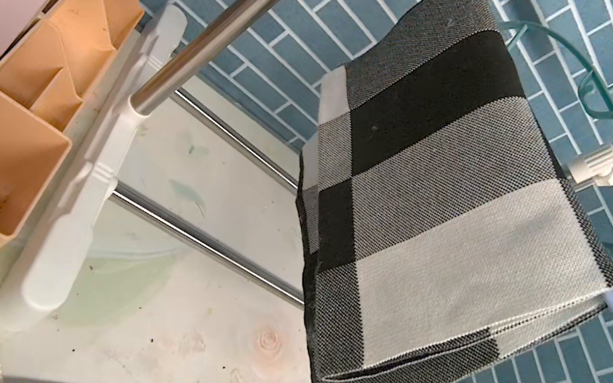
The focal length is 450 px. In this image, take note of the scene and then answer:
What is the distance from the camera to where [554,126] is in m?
0.75

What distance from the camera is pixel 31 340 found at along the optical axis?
1.238ft

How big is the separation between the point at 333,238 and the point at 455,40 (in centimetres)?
16.9

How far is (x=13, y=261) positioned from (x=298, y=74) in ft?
1.38

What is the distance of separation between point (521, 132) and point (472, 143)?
0.109ft

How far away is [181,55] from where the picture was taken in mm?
401

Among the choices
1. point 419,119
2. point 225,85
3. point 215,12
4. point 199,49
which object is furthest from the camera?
point 225,85

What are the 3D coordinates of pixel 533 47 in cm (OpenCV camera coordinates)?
(34.3, -20.1, 62.2)

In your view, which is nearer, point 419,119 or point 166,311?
point 419,119

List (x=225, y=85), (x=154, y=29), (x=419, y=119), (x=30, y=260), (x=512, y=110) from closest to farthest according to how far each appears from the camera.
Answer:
(x=512, y=110)
(x=419, y=119)
(x=30, y=260)
(x=154, y=29)
(x=225, y=85)

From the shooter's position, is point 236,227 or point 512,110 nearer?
point 512,110

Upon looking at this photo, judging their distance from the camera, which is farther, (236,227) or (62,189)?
(236,227)

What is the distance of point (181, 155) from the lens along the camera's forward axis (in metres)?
0.56

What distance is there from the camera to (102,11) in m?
0.45

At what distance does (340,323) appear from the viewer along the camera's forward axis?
1.079 ft

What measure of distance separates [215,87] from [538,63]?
497 millimetres

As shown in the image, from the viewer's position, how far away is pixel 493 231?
28.5 cm

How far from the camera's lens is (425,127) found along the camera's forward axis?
1.051ft

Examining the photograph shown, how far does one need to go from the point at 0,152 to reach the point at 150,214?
145mm

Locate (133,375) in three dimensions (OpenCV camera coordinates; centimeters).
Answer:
(-14.3, 14.3, 42.4)

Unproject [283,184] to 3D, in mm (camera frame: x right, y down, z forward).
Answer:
(-30, -12, 686)

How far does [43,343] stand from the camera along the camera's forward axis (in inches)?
15.08

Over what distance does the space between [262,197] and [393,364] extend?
1.224 ft
